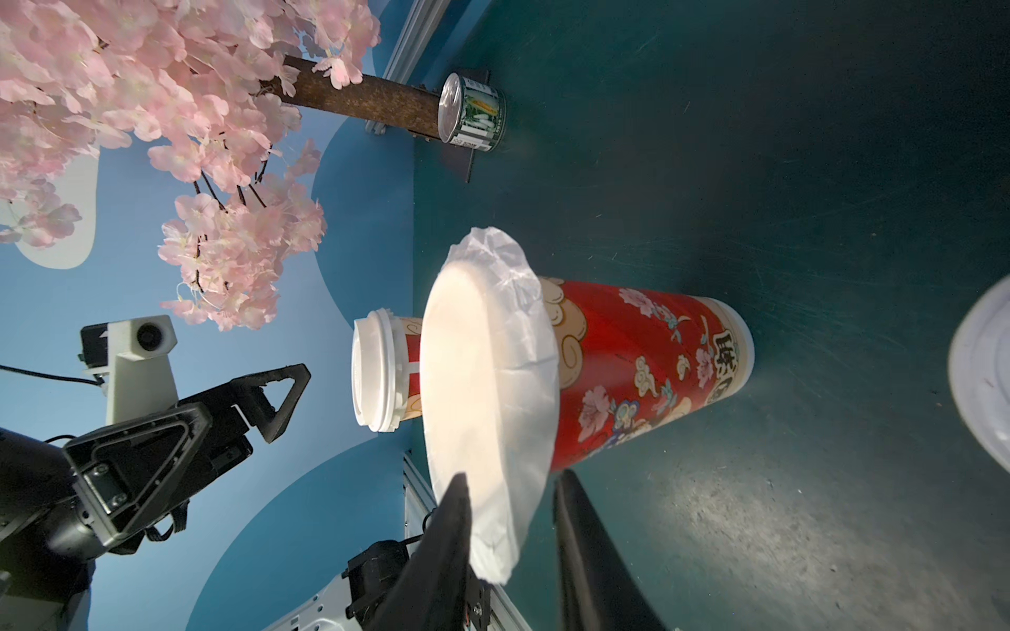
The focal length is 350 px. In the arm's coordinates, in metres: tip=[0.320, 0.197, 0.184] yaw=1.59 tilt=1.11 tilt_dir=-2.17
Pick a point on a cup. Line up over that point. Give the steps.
Cup: at (387, 336)
Where the gripper would land: (794, 417)
Error right in the picture ~ -0.187 m
Error up in the picture ~ 0.038 m
Picture right, in the arm's axes = (cos(yaw), sin(yaw)) = (cos(1.59), sin(1.59)) = (-0.019, 1.000)
Picture up, in the arm's axes = (-sin(yaw), cos(yaw)) = (-1.000, -0.019)
Move = error right * picture right + error up * picture up = -0.187 * (-0.019, 1.000) + 0.038 * (-1.000, -0.019) = (-0.034, -0.188) m
New position = tip + move = (0.320, 0.197) + (-0.034, -0.188) = (0.286, 0.009) m
Length of the move = sqrt((-0.034)**2 + (-0.188)**2) = 0.191 m
Lined up already (within 0.02 m)? 0.191 >= 0.02, so no
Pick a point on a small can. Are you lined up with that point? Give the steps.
Small can: at (471, 103)
Where the gripper would land: (794, 417)
Error right in the picture ~ -0.278 m
Error up in the picture ~ 0.290 m
Picture right, in the arm's axes = (cos(yaw), sin(yaw)) = (cos(1.59), sin(1.59)) = (-0.019, 1.000)
Picture up, in the arm's axes = (-sin(yaw), cos(yaw)) = (-1.000, -0.019)
Move = error right * picture right + error up * picture up = -0.278 * (-0.019, 1.000) + 0.290 * (-1.000, -0.019) = (-0.285, -0.284) m
New position = tip + move = (0.320, 0.197) + (-0.285, -0.284) = (0.035, -0.087) m
Length of the move = sqrt((-0.285)**2 + (-0.284)**2) = 0.402 m
Lined up (within 0.02 m)? 0.402 >= 0.02, so no
